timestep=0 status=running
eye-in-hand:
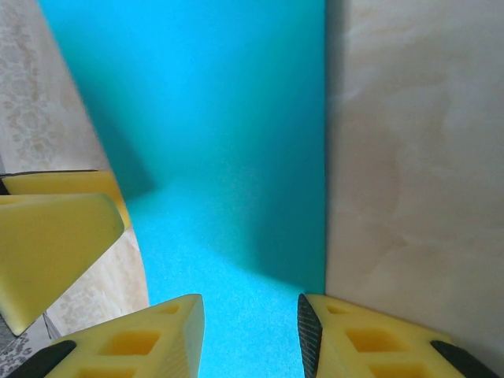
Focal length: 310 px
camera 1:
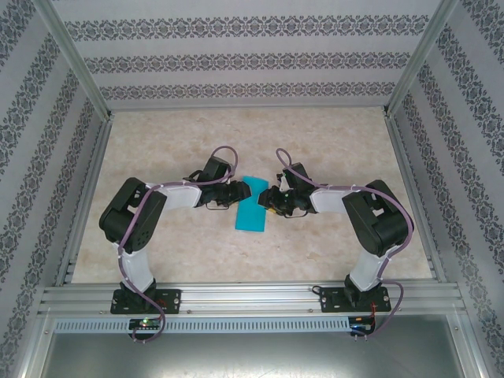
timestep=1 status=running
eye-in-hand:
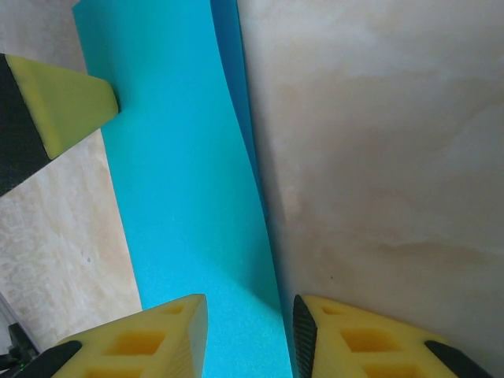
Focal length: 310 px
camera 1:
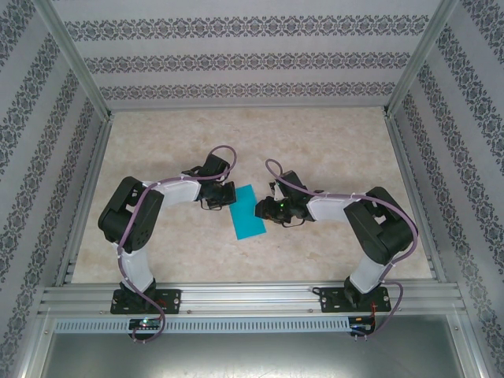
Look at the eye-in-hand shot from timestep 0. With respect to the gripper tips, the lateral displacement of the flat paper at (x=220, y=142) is 10 millimeters to the left.
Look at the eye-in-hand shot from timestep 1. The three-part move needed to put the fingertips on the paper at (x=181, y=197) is 28 millimeters to the left, 18 millimeters up and 39 millimeters forward.
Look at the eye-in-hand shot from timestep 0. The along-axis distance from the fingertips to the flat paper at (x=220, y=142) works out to 27 millimeters.
